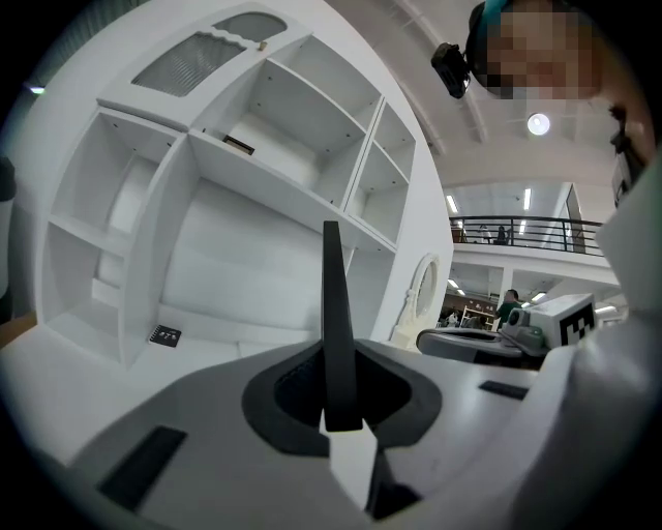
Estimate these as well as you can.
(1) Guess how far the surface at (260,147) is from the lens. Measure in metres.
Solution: The surface at (260,147) sits about 0.456 m away.
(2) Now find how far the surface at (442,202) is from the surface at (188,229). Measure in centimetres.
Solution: It comes to 215.0 cm.
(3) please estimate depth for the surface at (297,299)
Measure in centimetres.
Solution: I'd estimate 63.6 cm.
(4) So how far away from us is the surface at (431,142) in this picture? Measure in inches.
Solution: 141.5 in from the camera.
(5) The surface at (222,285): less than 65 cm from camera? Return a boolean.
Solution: True
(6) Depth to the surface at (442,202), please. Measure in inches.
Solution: It's 60.1 in away.
